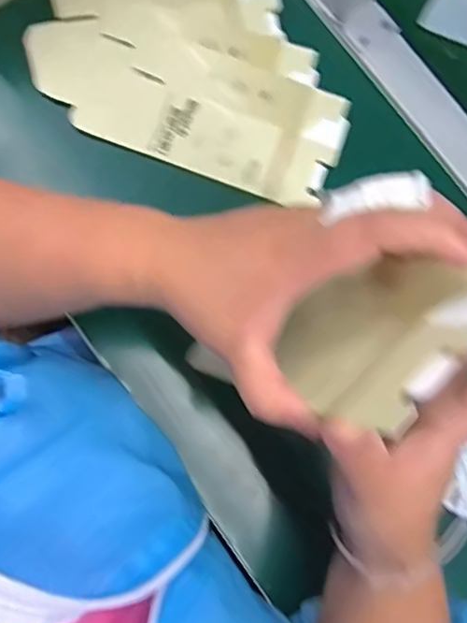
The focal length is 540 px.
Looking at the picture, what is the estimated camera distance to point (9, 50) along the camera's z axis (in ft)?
1.29

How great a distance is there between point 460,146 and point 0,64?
35.5 cm

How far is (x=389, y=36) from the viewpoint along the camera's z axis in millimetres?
446

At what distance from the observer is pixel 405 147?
0.42 m

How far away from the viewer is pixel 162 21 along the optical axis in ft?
1.34

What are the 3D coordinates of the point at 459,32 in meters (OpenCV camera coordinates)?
(0.179, -0.224, 0.454)

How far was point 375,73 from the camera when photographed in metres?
0.43

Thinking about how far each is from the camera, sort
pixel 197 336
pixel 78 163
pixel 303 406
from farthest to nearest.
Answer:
pixel 78 163 > pixel 197 336 > pixel 303 406

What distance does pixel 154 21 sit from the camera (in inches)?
16.09

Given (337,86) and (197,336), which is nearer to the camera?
(197,336)

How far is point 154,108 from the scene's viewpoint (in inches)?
15.81

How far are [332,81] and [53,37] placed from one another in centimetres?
21.5

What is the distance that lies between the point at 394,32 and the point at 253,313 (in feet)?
1.09

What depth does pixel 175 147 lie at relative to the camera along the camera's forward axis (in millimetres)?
398

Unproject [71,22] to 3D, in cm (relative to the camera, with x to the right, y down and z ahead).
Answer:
(-12.5, -22.0, 40.2)

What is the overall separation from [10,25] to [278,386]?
0.35 m

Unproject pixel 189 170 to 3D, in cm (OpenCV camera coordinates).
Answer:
(-3.4, -10.5, 40.2)

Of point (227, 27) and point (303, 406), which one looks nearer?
point (303, 406)

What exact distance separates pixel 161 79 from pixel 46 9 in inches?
4.00

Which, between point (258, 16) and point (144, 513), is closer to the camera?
point (144, 513)

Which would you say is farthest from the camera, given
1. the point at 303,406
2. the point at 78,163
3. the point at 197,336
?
the point at 78,163

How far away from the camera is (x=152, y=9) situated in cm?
41.0

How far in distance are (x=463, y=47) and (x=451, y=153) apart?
0.335 feet
